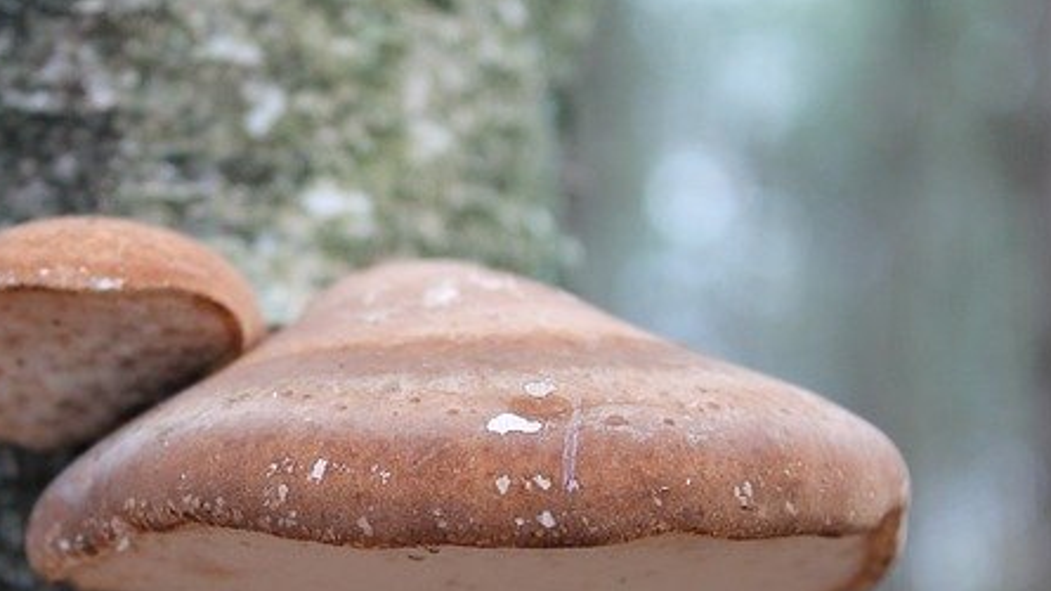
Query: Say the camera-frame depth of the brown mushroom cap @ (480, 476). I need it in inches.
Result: 12.2 in
